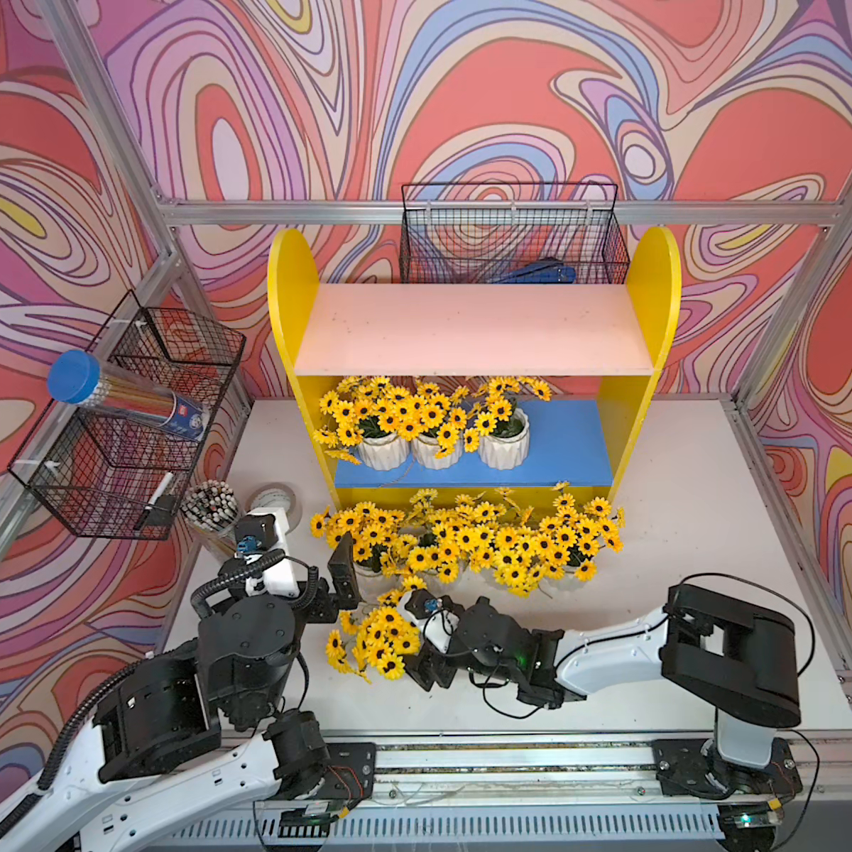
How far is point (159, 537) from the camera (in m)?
0.696
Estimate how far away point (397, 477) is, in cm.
91.3
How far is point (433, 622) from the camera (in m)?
0.687
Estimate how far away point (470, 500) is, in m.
0.913
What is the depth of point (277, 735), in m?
0.649
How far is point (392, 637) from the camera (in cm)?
73.4
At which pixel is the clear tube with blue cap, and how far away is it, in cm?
(187, 416), 76.7 cm
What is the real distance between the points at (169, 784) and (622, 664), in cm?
51.1
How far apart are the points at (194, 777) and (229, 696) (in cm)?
25.8
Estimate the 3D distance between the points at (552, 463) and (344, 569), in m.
0.483
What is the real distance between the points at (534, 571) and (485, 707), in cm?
21.6
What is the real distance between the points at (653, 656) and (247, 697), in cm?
36.7
